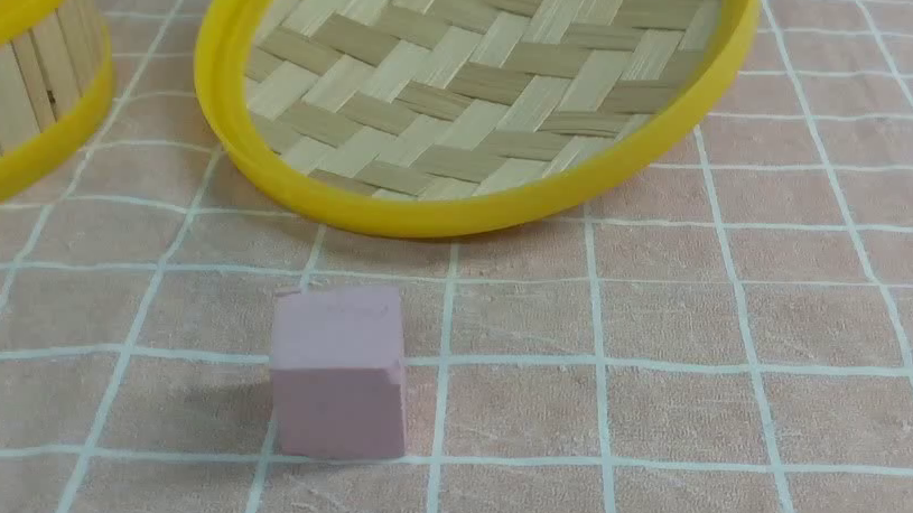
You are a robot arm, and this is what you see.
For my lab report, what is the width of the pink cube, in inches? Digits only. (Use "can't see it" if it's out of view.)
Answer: 1.3
